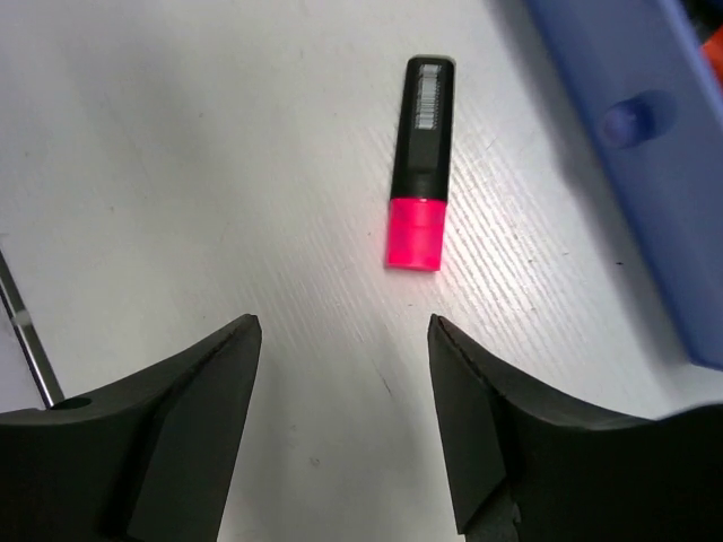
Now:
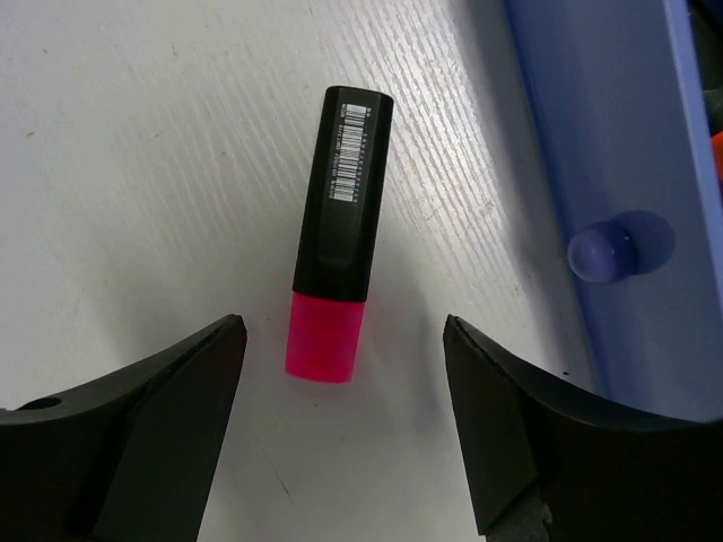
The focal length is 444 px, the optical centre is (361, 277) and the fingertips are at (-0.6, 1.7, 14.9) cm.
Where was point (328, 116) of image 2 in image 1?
[410, 76]
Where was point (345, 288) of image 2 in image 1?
[430, 191]
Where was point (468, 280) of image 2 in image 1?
[525, 190]
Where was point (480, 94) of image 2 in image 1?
[516, 59]
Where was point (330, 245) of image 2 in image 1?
[418, 160]
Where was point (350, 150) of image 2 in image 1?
[429, 94]
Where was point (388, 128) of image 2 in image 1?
[453, 81]
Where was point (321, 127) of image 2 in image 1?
[405, 86]
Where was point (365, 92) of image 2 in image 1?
[435, 59]
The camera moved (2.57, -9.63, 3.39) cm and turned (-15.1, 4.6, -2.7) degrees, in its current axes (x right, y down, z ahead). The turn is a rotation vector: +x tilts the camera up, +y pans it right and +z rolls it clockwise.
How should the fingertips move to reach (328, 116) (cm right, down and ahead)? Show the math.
Match in image 1: (410, 76)
Lens distortion: small
Without the rotation = (410, 76) rotated by (15.1, -4.6, 2.7) degrees = (394, -84)
Shift in y = -84 - 116 = -200 px
Pixels from centre = -84 - 277 = -361 px
Depth = (focal length · move down - pixels from centre · move ahead) / shift = (444 · (-9.63) - (-361) · 3.39) / (-200) = (-4275.72 - (-1223.79)) / (-200) = -3051.93 / (-200) = 15.3 cm
Right of the camera = (x - centre x) · depth / focal length = (328 - 361) · 15.3 / 444 = -1.1 cm
Down from the camera = (y - centre y) · depth / focal length = (116 - 277) · 15.3 / 444 = -5.5 cm
From the fingertips = (right, down, depth) - fingertips = (-1.1, -5.5, 15.3) - (-0.6, 1.7, 14.9) = (-0.5, -7.2, 0.4) cm
Is that point where the fingertips would close? no
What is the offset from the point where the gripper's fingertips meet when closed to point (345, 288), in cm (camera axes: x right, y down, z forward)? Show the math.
Match in image 1: (430, 191)
Lens distortion: small
Without the rotation = (430, 191) rotated by (15.1, -4.6, 2.7) degrees = (405, 64)
Shift in y = 64 - 288 = -224 px
Pixels from centre = 64 - 277 = -213 px
Depth = (focal length · move down - pixels from centre · move ahead) / shift = (444 · (-9.63) - (-213) · 3.39) / (-224) = (-4275.72 - (-722.07)) / (-224) = -3553.65 / (-224) = 15.9 cm
Right of the camera = (x - centre x) · depth / focal length = (345 - 361) · 15.9 / 444 = -0.6 cm
Down from the camera = (y - centre y) · depth / focal length = (288 - 277) · 15.9 / 444 = 0.4 cm
From the fingertips = (right, down, depth) - fingertips = (-0.6, 0.4, 15.9) - (-0.6, 1.7, 14.9) = (0.0, -1.3, 1.0) cm
Is that point where the fingertips would close? no
